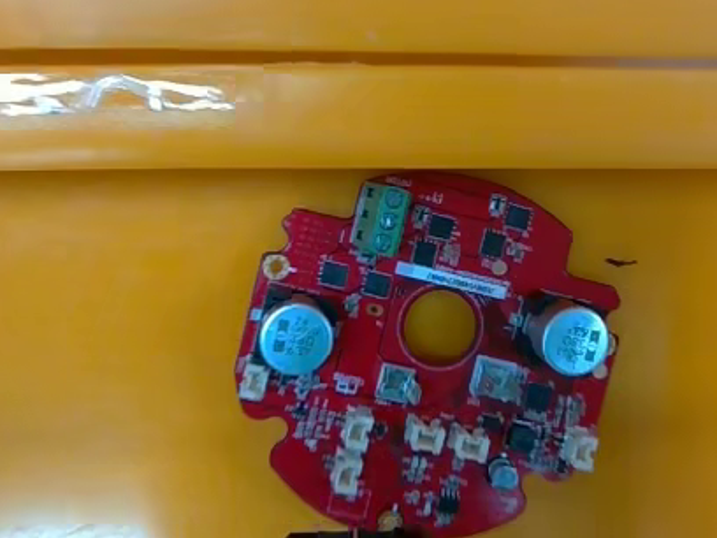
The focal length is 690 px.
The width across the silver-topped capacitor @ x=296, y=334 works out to 0.017 m.
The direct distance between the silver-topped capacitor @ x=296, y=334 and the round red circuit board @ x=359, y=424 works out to 0.031 m.
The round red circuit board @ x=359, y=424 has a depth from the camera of 0.164 m.
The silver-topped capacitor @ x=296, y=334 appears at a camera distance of 0.150 m.
